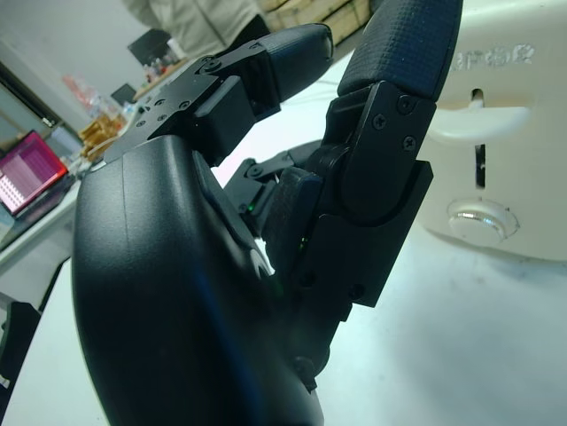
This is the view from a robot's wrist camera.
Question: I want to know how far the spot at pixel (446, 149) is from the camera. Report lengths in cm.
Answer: 13.3 centimeters.

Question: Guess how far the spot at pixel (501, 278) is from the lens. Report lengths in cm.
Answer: 15.8 centimeters.

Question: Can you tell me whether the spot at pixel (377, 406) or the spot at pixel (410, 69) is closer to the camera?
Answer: The spot at pixel (410, 69).

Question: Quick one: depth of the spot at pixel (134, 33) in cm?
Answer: 255.3 centimeters.

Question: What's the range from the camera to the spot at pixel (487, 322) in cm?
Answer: 14.8 centimeters.

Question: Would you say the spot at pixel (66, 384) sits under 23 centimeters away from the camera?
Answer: Nope.

